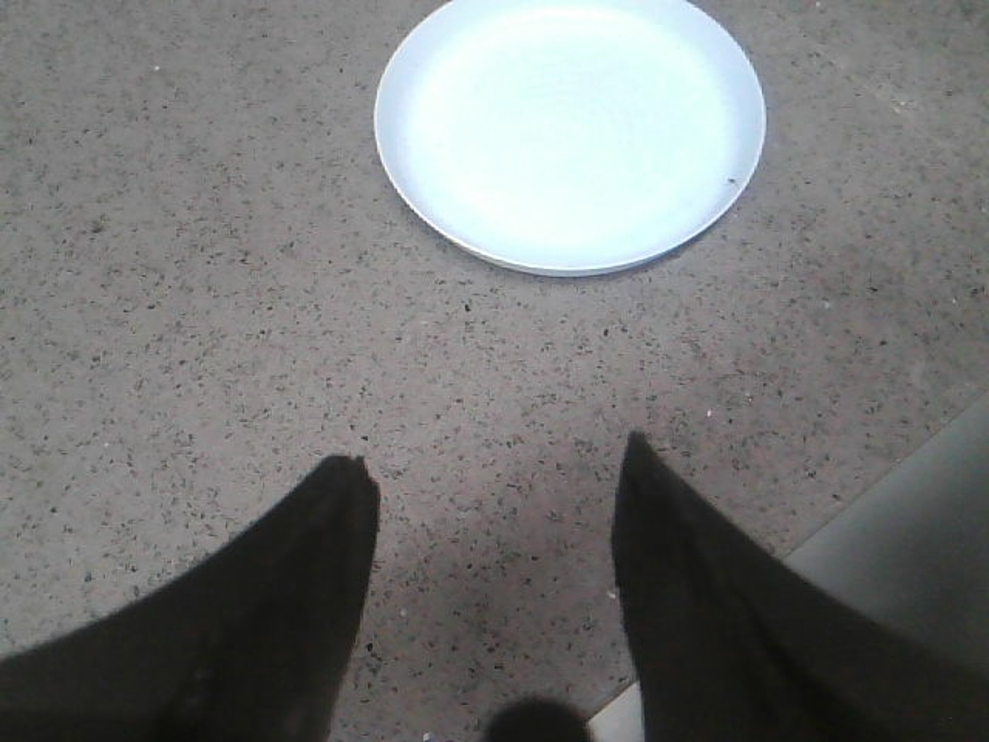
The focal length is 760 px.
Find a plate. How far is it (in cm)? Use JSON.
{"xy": [572, 138], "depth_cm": 37.0}
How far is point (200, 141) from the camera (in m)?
0.386
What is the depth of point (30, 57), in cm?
41.9
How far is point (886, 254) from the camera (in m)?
0.339
